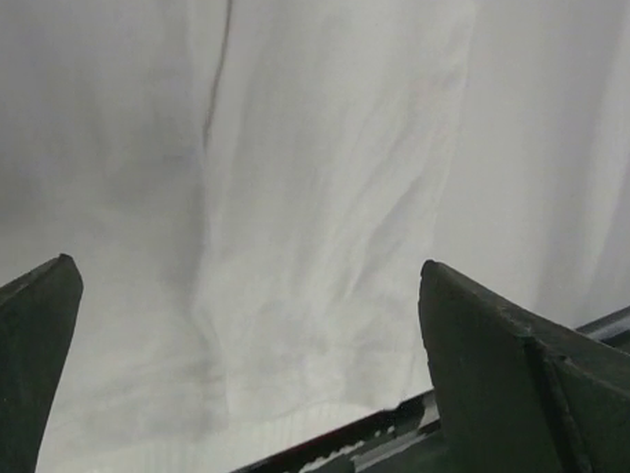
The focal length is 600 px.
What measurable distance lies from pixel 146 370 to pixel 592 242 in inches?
12.04

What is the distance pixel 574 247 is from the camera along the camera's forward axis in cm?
38.3

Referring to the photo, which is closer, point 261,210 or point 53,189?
point 53,189

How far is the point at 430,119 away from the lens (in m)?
0.25

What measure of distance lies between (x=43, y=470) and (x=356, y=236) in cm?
14.3

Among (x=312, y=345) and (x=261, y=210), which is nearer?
(x=261, y=210)

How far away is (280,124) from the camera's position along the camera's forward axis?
7.91 inches

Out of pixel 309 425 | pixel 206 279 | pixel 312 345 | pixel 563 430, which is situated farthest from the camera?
pixel 309 425

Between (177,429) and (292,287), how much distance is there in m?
0.07

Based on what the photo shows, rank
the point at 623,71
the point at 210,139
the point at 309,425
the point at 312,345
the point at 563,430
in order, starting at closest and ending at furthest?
the point at 563,430 → the point at 210,139 → the point at 312,345 → the point at 309,425 → the point at 623,71

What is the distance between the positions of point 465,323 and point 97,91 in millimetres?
111

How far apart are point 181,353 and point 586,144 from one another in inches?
10.07

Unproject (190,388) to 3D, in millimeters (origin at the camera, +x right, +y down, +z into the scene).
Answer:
(-46, 56, 220)

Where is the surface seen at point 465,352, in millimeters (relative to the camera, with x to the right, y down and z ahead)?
(29, 23, 122)

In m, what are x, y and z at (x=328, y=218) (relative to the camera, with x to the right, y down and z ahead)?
(0.005, -0.007, 0.234)

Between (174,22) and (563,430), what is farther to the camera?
(174,22)

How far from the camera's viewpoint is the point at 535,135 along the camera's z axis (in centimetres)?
30.8

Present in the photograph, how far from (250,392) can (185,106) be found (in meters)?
0.12

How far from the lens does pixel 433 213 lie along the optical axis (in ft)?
0.91

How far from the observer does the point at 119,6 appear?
0.15m

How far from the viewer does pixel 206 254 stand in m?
0.20

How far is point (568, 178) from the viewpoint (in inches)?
13.65

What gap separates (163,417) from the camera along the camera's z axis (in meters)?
0.22
